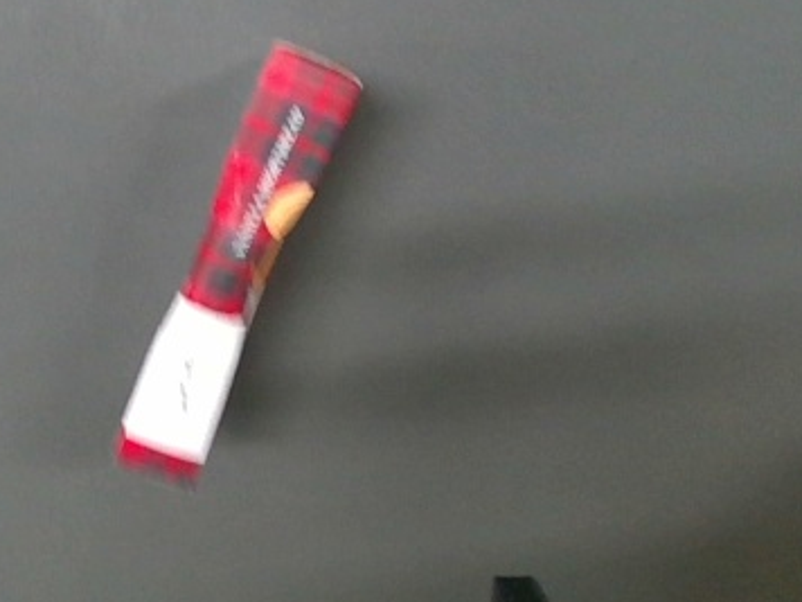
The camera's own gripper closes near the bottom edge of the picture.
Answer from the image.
the red cookie box at column 244, row 289 z distance from camera: 396 mm
